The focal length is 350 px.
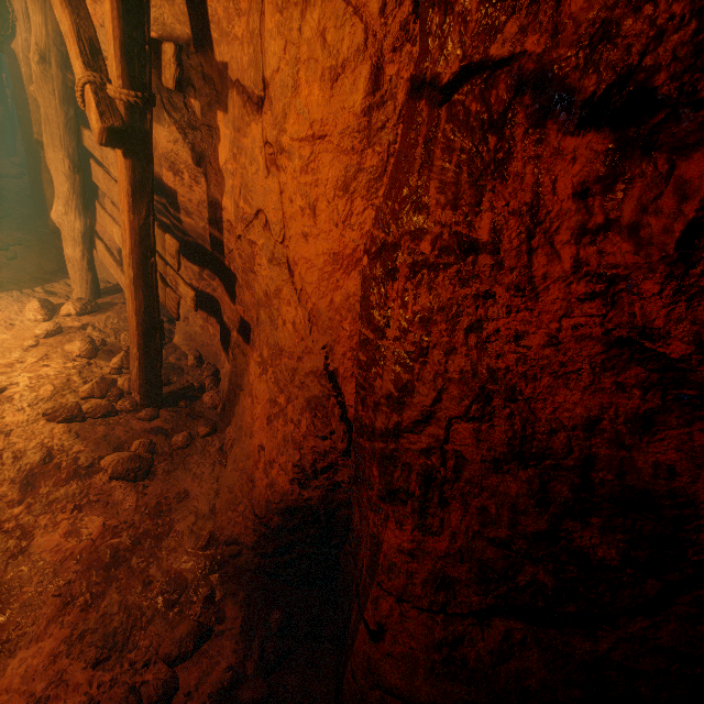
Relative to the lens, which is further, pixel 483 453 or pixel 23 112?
pixel 23 112

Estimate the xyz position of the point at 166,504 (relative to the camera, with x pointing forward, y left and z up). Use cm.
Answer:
(322, 169, -139)

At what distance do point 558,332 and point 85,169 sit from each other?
721 centimetres

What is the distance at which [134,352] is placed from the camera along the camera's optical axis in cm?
352

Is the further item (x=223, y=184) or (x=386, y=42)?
(x=223, y=184)

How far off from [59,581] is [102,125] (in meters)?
3.16

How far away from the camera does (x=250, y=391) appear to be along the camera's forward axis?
10.9 ft

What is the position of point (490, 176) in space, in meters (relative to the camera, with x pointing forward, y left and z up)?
(1.17, -0.46, 0.59)

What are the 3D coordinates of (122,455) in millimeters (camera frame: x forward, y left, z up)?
(3246, 2115, -959)

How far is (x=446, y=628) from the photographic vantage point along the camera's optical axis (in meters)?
1.69

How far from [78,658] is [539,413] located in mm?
3102

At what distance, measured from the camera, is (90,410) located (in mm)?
3510

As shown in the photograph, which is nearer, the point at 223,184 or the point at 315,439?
the point at 315,439

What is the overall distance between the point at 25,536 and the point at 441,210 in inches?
148

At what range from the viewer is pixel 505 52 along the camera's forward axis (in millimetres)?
1071

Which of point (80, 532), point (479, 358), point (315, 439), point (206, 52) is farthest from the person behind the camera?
point (80, 532)

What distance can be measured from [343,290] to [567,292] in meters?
1.12

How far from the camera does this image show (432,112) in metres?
1.32

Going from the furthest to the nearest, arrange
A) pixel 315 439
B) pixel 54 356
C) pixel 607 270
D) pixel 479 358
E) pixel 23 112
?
pixel 23 112
pixel 54 356
pixel 315 439
pixel 479 358
pixel 607 270

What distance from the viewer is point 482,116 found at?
3.82 ft

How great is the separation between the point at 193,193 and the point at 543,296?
348 centimetres

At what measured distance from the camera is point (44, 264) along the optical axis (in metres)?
5.94

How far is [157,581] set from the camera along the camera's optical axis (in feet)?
8.79
